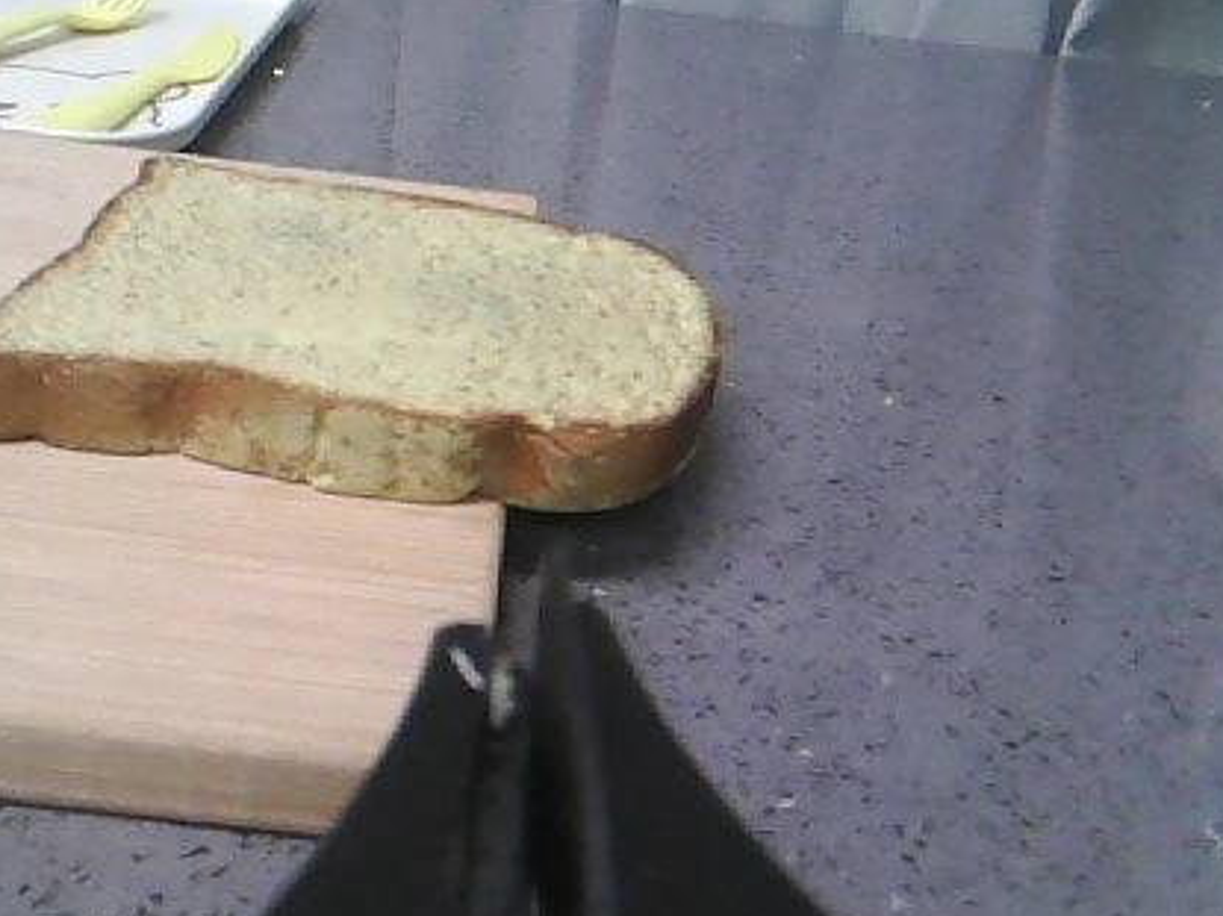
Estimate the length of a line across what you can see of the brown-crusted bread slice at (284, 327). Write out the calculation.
Physical size ≈ 14.0 cm
Edges: (15, 288), (712, 389)
Apparent size = sqrt((712 - 15)^2 + (389 - 288)^2) = 704 px
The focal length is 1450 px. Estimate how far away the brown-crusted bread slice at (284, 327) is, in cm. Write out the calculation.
Distance from the camera = focal length * physical size / apparent size = 1450 * 14.0 / 704 = 28.8 cm
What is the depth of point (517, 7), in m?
0.715
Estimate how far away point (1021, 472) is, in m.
0.338
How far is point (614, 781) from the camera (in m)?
0.086
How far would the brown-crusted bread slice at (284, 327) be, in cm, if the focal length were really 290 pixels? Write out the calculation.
Distance from the camera = focal length * physical size / apparent size = 290 * 14.0 / 704 = 5.8 cm
